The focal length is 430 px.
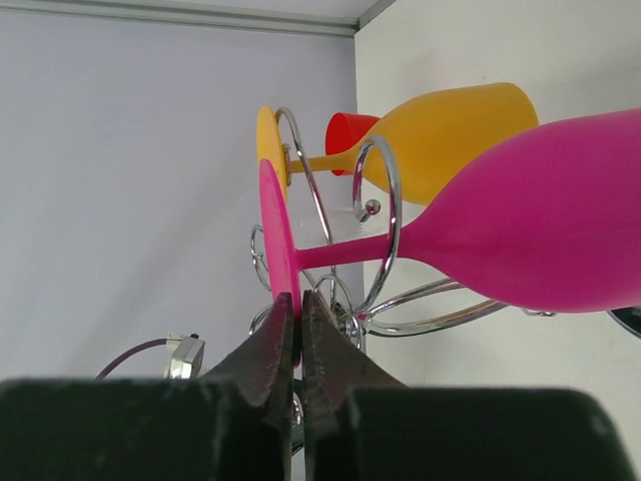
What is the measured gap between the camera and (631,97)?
397mm

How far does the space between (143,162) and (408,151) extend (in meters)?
0.61

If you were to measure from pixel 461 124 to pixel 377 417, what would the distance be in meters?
0.27

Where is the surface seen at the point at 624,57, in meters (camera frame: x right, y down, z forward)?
(0.276, -0.166, 0.401)

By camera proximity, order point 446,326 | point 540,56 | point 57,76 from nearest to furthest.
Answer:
1. point 446,326
2. point 540,56
3. point 57,76

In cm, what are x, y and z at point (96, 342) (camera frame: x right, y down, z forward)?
(-39.9, 18.1, 75.0)

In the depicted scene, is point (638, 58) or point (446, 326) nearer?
point (446, 326)

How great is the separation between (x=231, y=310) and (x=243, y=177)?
25.7 centimetres

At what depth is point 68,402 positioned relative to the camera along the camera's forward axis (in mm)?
31

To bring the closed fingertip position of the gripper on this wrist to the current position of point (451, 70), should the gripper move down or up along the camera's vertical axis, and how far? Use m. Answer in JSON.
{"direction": "up", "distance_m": 0.259}

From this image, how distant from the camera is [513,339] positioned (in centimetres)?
54.5

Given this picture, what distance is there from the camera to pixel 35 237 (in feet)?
2.30

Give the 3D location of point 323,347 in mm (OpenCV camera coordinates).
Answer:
(0, 23, 92)

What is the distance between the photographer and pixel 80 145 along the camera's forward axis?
2.357ft

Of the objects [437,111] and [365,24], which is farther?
[365,24]

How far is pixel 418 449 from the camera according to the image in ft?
0.10

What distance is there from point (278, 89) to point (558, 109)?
52.5 centimetres

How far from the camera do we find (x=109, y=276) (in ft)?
2.46

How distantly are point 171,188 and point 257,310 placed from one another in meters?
0.29

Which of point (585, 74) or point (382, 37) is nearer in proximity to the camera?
point (585, 74)

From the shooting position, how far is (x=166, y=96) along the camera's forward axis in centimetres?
76.5

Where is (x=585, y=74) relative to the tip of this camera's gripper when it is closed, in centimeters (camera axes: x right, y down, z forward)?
(26.8, -18.3, 28.5)

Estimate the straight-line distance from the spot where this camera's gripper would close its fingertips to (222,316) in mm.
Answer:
719

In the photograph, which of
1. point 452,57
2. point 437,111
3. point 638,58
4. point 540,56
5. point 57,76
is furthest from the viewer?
point 57,76

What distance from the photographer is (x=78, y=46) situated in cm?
70.7

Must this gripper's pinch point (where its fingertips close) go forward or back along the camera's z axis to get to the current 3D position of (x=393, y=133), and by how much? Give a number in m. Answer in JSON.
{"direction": "forward", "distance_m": 0.129}

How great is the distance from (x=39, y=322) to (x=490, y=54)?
0.80 meters
